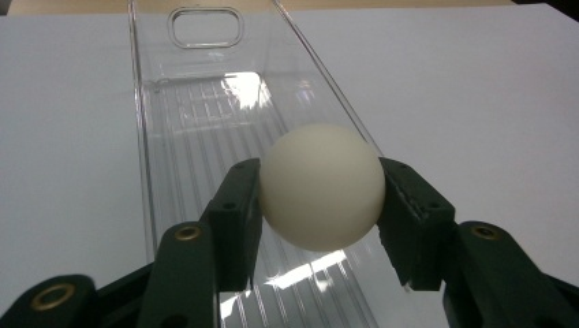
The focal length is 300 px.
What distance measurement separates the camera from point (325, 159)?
0.068 metres

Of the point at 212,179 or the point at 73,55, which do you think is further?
the point at 73,55

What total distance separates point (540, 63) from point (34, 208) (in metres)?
0.539

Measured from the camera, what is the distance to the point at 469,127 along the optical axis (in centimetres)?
27.6

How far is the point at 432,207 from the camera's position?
0.060 m

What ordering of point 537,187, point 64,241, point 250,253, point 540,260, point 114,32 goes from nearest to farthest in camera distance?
point 250,253 < point 64,241 < point 540,260 < point 537,187 < point 114,32

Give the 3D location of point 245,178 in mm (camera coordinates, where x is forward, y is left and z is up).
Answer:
(90, 13, -4)

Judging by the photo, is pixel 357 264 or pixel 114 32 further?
pixel 114 32

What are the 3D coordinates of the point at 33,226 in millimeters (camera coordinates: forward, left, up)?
(163, 142, -34)

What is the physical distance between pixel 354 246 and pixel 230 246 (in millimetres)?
126

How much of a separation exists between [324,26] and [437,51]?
0.142 m

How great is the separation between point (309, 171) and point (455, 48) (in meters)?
0.394

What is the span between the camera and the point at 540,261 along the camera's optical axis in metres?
0.199

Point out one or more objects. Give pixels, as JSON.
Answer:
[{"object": "clear plastic bin", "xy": [226, 108]}]

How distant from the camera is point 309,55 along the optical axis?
18.1 cm

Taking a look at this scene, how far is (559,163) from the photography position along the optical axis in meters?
0.264

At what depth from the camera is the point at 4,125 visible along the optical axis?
20.1 cm

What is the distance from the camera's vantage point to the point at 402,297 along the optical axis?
6.68 inches
